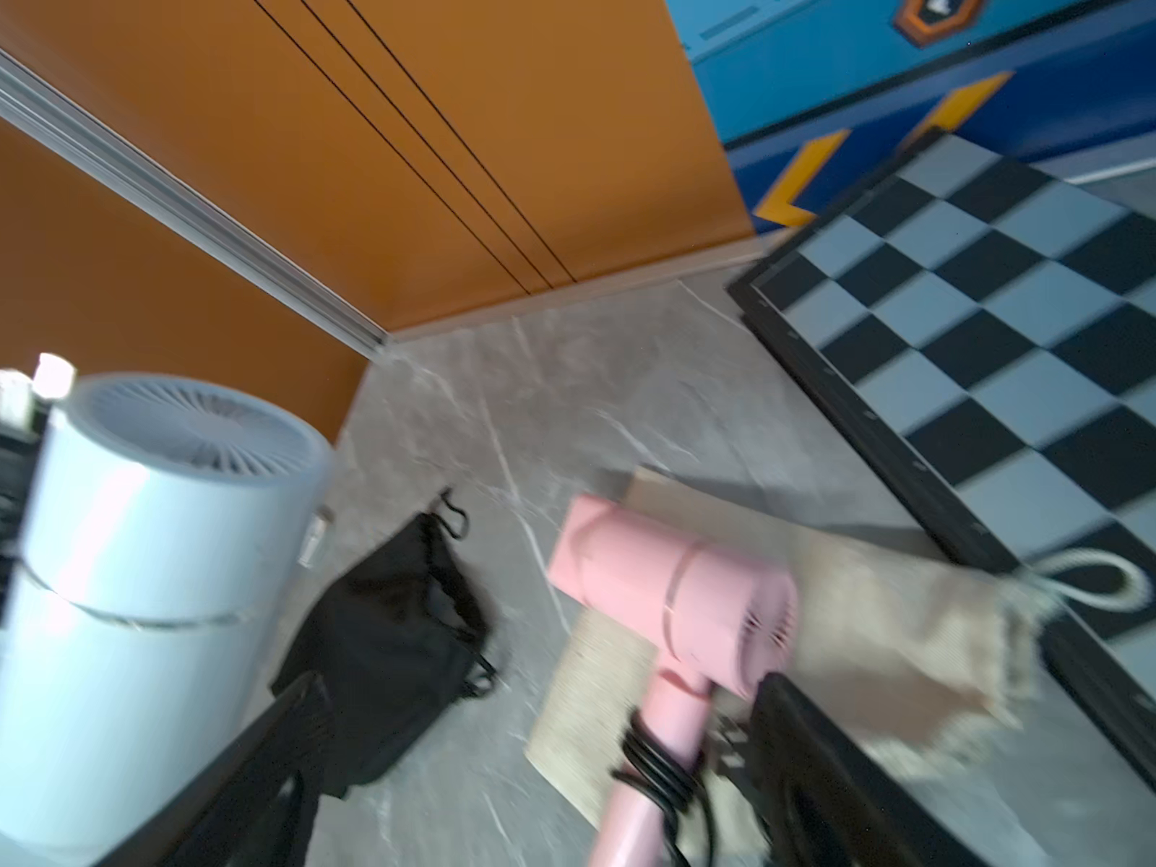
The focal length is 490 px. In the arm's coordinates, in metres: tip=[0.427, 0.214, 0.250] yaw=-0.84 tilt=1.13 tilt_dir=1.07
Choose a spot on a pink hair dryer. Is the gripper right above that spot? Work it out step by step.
Pink hair dryer: at (671, 585)
Where the gripper would land: (796, 734)
Error right in the picture ≈ -0.034 m
Error up in the picture ≈ 0.063 m
Picture right, in the arm's axes = (cos(yaw), sin(yaw)) = (cos(-0.84), sin(-0.84)) = (0.667, -0.745)
Picture up, in the arm's axes = (-sin(yaw), cos(yaw)) = (0.745, 0.667)
Move = error right * picture right + error up * picture up = -0.034 * (0.667, -0.745) + 0.063 * (0.745, 0.667) = (0.024, 0.067) m
New position = tip + move = (0.427, 0.214) + (0.024, 0.067) = (0.451, 0.281) m
Length of the move = sqrt(0.024^2 + 0.067^2) = 0.071 m
Lined up (within 0.02 m)? 0.071 >= 0.02, so no
